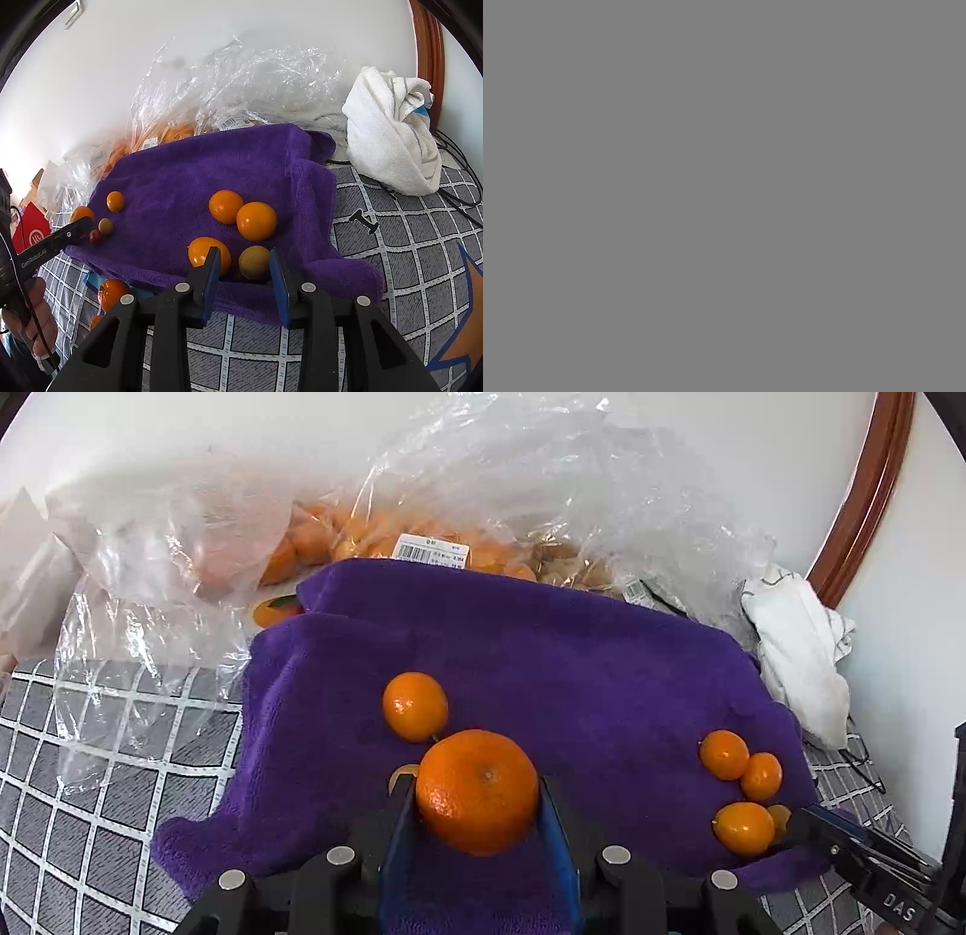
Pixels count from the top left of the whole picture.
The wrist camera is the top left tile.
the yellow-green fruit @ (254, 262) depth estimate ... 12.9 cm
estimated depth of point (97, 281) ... 17.5 cm
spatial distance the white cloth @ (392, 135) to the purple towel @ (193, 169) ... 25.5 cm
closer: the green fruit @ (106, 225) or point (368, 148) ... point (368, 148)
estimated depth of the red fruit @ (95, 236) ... 20.2 cm
